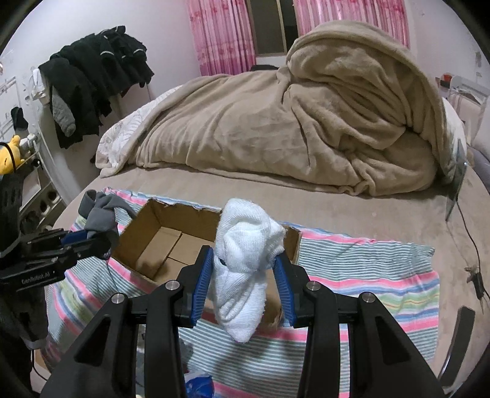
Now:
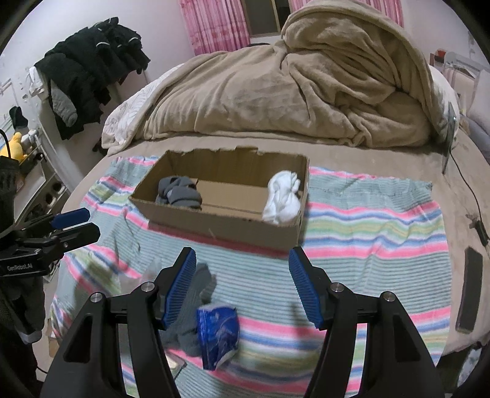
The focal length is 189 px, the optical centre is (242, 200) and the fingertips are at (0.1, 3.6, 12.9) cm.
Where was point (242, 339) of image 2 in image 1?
out of view
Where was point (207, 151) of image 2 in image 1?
[190, 208]
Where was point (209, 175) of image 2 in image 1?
[194, 230]
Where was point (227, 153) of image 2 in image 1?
[211, 214]
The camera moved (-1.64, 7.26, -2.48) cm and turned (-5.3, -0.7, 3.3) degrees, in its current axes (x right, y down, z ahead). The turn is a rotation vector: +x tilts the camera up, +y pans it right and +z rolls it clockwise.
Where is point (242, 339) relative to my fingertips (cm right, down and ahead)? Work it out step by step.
Same point in image 1: out of view, so can't triangulate
Depth ≈ 17.9 cm
Right of the camera ≈ 0.1 cm
Down from the camera ≈ 16.4 cm
Offset = (right, down, depth) - fingertips = (0.1, 16.4, 17.9) - (0.1, 3.6, 12.9) = (0.0, 12.8, 5.0) cm
Between the fingers? no
